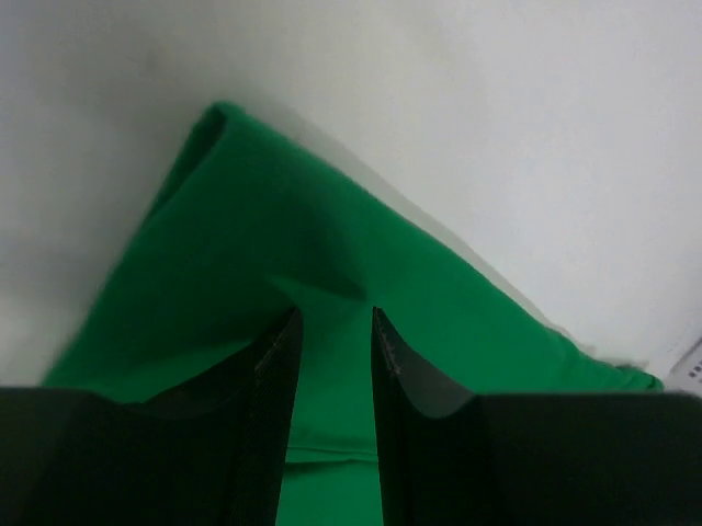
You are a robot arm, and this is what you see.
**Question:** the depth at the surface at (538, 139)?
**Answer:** ~17.0 centimetres

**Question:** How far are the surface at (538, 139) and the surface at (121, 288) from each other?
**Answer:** ~15.7 centimetres

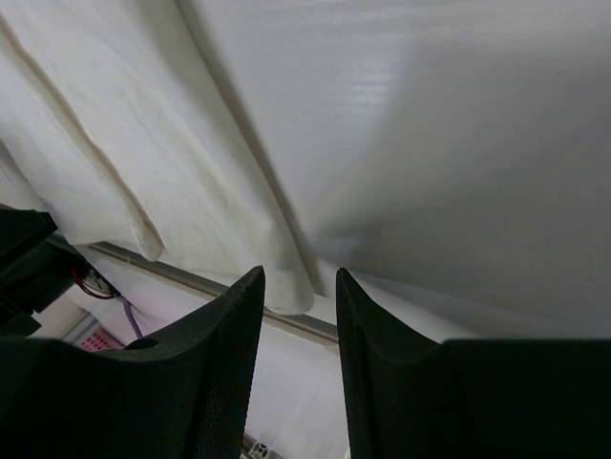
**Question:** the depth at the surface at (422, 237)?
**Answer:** ~11.7 centimetres

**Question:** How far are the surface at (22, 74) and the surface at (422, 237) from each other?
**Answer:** ~20.8 centimetres

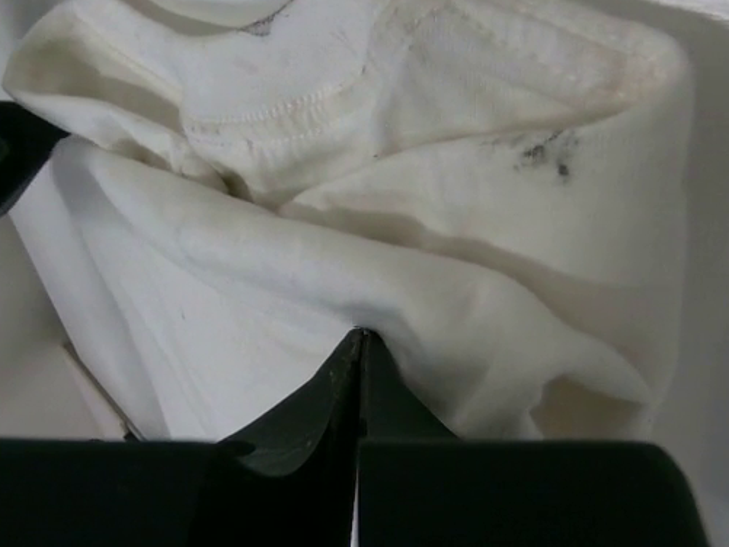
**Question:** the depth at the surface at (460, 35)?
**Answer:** ~9.5 centimetres

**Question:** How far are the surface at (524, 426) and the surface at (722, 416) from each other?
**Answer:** ~3.4 centimetres

